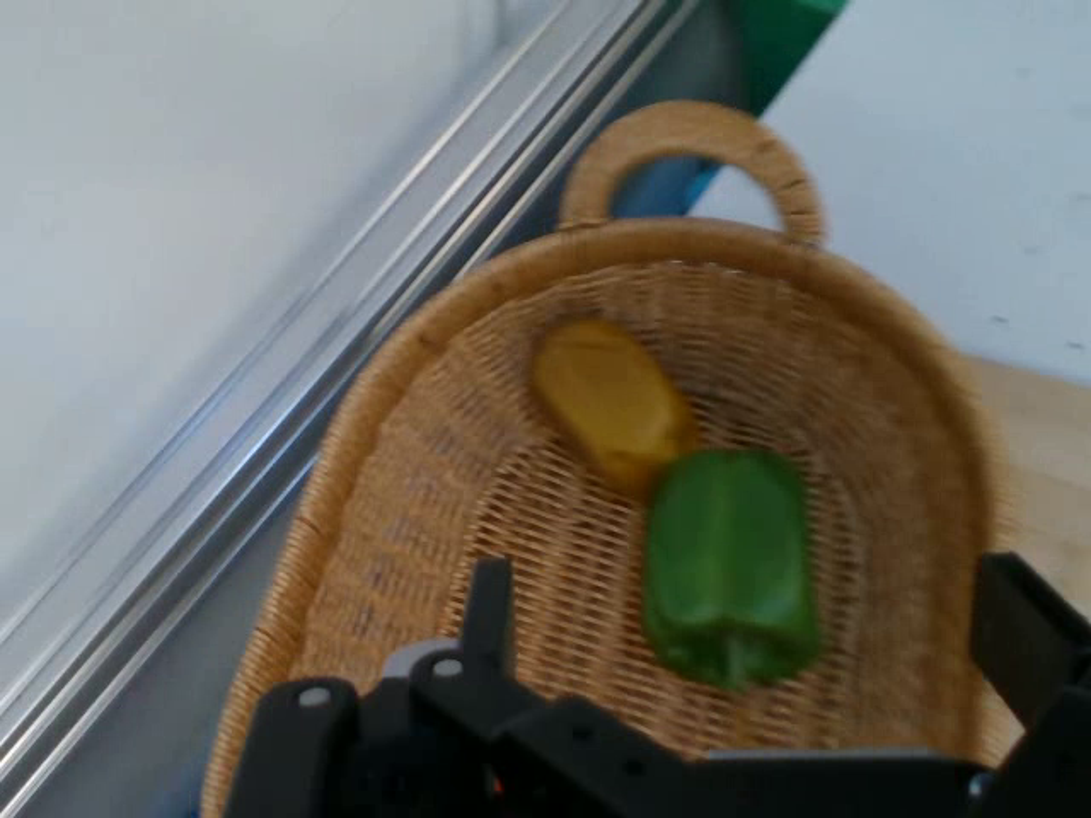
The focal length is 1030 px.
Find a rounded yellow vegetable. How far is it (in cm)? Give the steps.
Pixel: (607, 392)
Opposite edges: (571, 436), (658, 365)
Apparent size = √((658 − 571)² + (436 − 365)²) = 112 px
Physical size ≈ 4.8 cm
Depth = focal length × physical size / apparent size = 1030 × 4.8 / 112 = 44.1 cm
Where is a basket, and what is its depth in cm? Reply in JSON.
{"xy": [796, 358], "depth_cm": 45.4}
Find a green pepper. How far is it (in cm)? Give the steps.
Pixel: (728, 600)
Opposite edges: (712, 452), (738, 688)
Apparent size = √((738 − 712)² + (688 − 452)²) = 237 px
Physical size ≈ 8.9 cm
Depth = focal length × physical size / apparent size = 1030 × 8.9 / 237 = 38.7 cm
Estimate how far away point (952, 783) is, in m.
0.103
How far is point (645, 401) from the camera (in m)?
0.425
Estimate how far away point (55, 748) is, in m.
0.527
